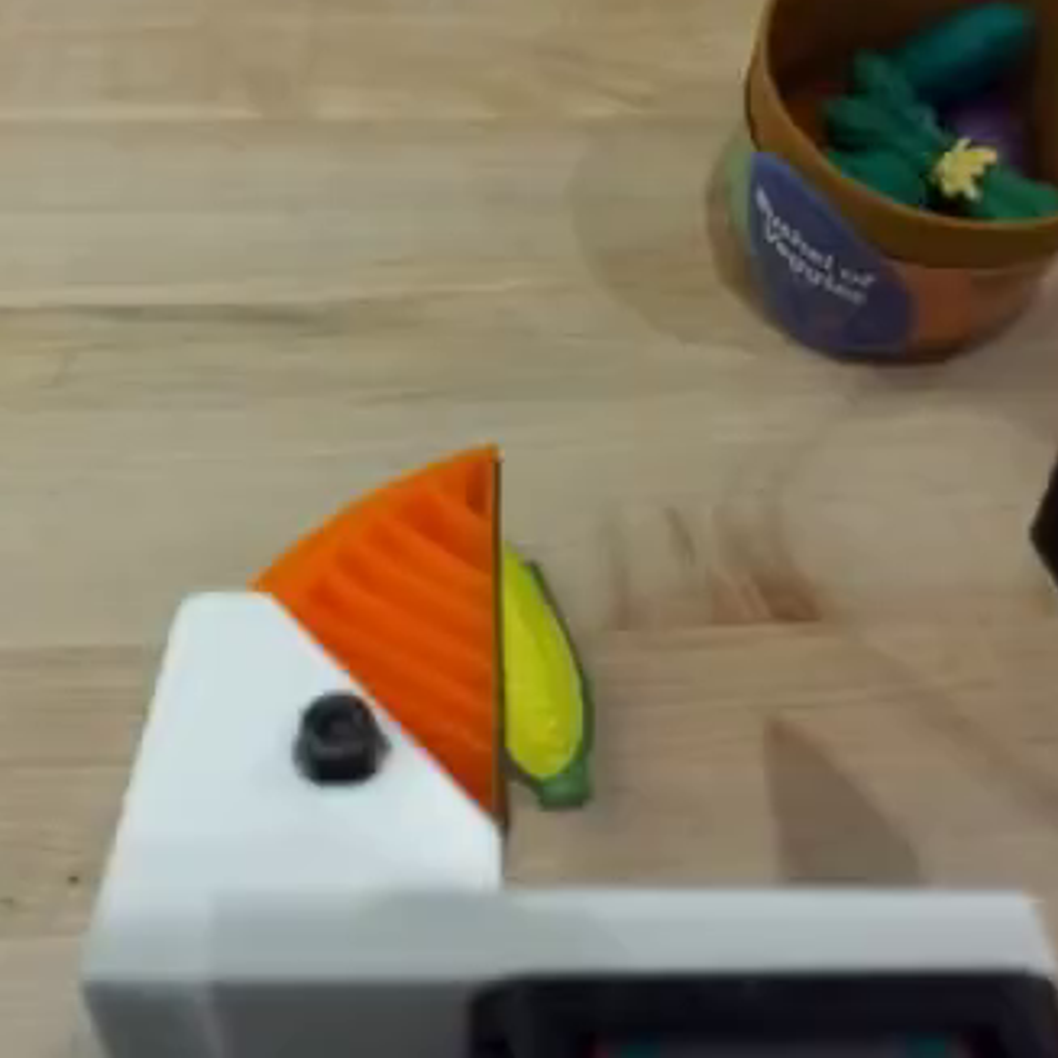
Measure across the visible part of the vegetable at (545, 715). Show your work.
True size ≈ 8.0 cm
Edges: (545, 577), (545, 807)
Size in the image = 807 − 577 = 230 px
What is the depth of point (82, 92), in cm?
54.1
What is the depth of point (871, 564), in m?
0.432
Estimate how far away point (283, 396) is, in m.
0.460
